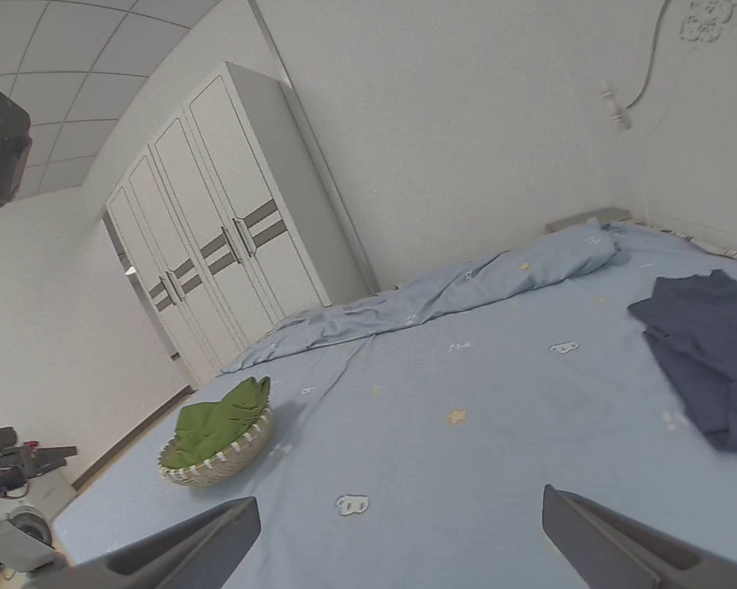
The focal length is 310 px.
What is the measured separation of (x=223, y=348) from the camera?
2.108 meters

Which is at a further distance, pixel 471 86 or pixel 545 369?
pixel 471 86

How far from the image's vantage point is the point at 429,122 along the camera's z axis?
5.524 feet

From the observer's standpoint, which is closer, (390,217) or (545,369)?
(545,369)

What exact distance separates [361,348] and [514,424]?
57.9cm

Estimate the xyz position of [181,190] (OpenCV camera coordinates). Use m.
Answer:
(-1.174, -0.688, 1.779)

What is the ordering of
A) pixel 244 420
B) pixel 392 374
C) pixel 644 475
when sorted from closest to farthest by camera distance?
pixel 644 475
pixel 244 420
pixel 392 374

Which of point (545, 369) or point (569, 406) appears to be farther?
point (545, 369)

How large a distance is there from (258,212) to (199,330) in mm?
1080

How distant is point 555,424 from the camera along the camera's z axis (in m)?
0.319

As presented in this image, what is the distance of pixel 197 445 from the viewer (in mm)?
544

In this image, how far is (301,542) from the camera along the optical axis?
0.975ft

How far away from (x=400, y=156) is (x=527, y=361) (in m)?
1.628

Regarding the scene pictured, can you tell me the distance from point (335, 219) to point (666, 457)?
2001mm

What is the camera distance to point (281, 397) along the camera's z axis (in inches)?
30.68

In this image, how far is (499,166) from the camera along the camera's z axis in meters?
1.620

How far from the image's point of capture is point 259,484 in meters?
0.442

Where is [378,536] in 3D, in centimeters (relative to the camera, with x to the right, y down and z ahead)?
(0.7, 26.3, 27.1)

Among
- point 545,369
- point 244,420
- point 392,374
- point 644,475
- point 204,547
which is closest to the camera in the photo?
point 204,547

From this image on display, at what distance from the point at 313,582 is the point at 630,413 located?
0.418m

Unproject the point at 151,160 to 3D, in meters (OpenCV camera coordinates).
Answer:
(-1.448, -0.940, 1.785)

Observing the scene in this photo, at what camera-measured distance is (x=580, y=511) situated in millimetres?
57

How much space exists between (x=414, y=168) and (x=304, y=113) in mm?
819
